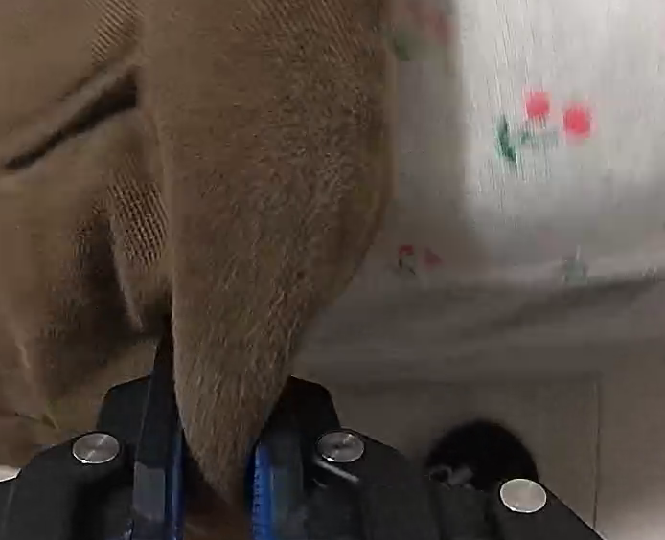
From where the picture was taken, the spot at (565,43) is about 4 inches away.
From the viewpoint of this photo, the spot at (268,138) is 4 inches away.
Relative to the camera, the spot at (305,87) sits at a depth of 4 inches.
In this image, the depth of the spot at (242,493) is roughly 4 inches.
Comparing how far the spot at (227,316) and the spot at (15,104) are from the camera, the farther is the spot at (15,104).
